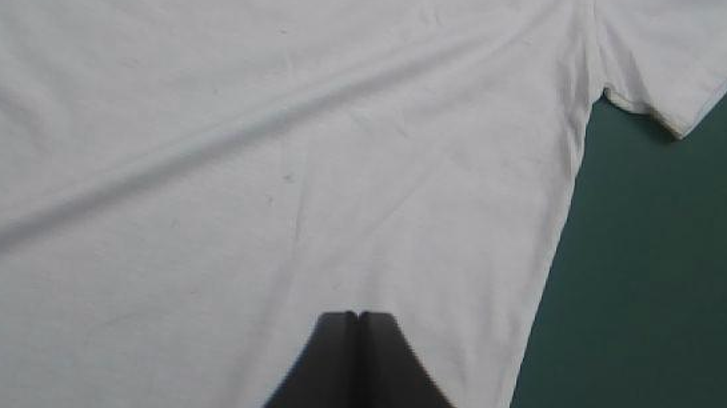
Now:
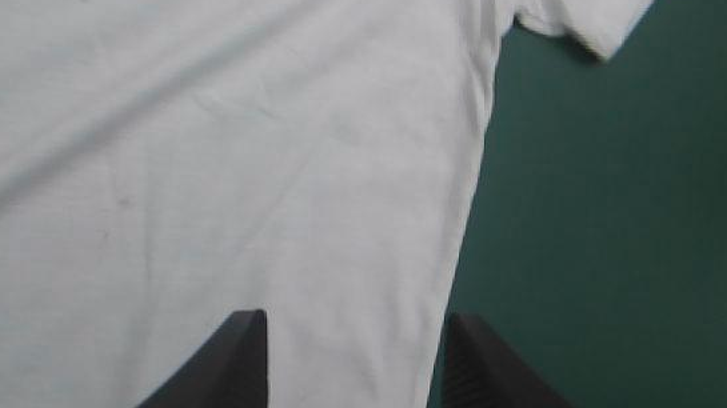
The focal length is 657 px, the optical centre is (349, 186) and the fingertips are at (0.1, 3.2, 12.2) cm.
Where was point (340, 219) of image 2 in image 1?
[450, 225]
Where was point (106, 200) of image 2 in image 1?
[274, 174]
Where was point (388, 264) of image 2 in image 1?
[486, 271]
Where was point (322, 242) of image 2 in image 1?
[433, 240]
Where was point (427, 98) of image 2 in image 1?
[528, 142]
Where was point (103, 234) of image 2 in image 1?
[268, 198]
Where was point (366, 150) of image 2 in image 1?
[476, 174]
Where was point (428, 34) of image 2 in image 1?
[532, 94]
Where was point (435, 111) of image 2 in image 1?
[534, 154]
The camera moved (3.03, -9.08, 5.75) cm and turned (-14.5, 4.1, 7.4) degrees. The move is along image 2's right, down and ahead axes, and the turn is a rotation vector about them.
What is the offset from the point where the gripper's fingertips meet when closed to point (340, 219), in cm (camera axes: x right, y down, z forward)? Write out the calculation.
Same point in image 1: (450, 225)
Lens distortion: small
With the camera's turn undone = (450, 225) rotated by (14.5, -4.1, -7.4) degrees = (397, 47)
Shift in y = 47 - 219 = -172 px
Pixels from centre = 47 - 186 = -139 px
Depth = (focal length · move down - pixels from centre · move ahead) / shift = (657 · (-9.08) - (-139) · 5.75) / (-172) = (-5965.56 - (-799.25)) / (-172) = -5166.31 / (-172) = 30.0 cm
Right of the camera = (x - centre x) · depth / focal length = (340 - 349) · 30.0 / 657 = -0.4 cm
Down from the camera = (y - centre y) · depth / focal length = (219 - 186) · 30.0 / 657 = 1.5 cm
From the fingertips = (right, down, depth) - fingertips = (-0.4, 1.5, 30.0) - (0.1, 3.2, 12.2) = (-0.5, -1.7, 17.8) cm
Between the fingers? no
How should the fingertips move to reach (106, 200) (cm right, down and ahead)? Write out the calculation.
Same point in image 1: (274, 174)
Lens distortion: small
With the camera's turn undone = (274, 174) rotated by (14.5, -4.1, -7.4) degrees = (210, 16)
Shift in y = 16 - 200 = -184 px
Pixels from centre = 16 - 186 = -170 px
Depth = (focal length · move down - pixels from centre · move ahead) / shift = (657 · (-9.08) - (-170) · 5.75) / (-184) = (-5965.56 - (-977.5)) / (-184) = -4988.06 / (-184) = 27.1 cm
Right of the camera = (x - centre x) · depth / focal length = (106 - 349) · 27.1 / 657 = -10.0 cm
Down from the camera = (y - centre y) · depth / focal length = (200 - 186) · 27.1 / 657 = 0.6 cm
From the fingertips = (right, down, depth) - fingertips = (-10.0, 0.6, 27.1) - (0.1, 3.2, 12.2) = (-10.1, -2.6, 14.9) cm
Between the fingers? no
